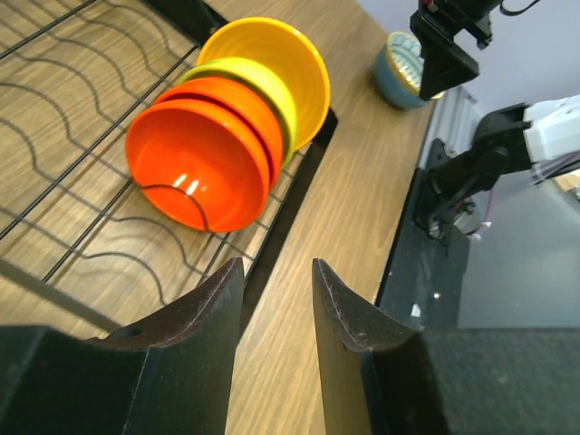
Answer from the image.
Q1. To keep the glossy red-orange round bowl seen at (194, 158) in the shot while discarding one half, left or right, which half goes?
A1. right

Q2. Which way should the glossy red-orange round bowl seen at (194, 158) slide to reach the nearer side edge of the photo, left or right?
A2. left

